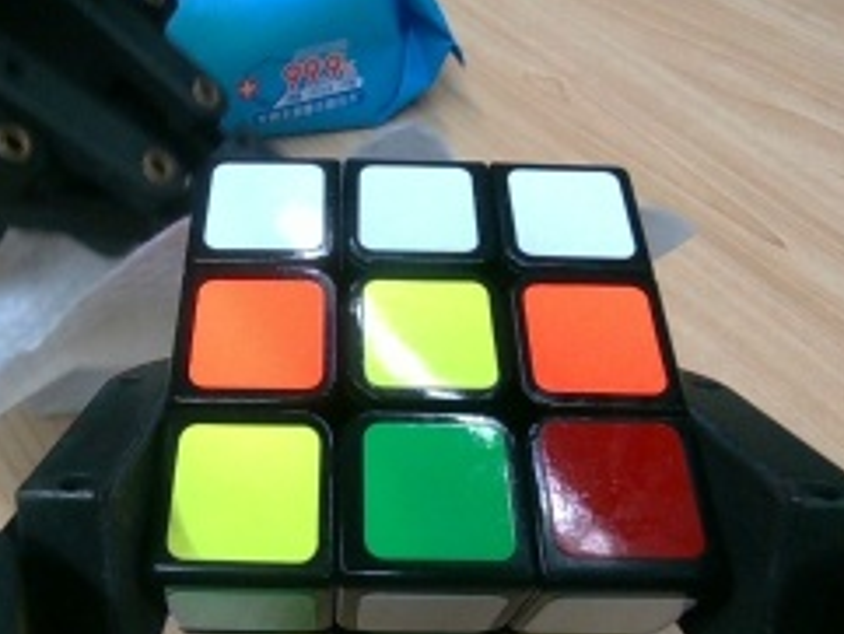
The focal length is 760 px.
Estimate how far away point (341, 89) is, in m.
0.252
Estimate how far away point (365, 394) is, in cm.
7.3
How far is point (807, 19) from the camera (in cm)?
31.9
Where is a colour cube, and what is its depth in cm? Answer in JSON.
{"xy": [432, 530], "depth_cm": 6.8}
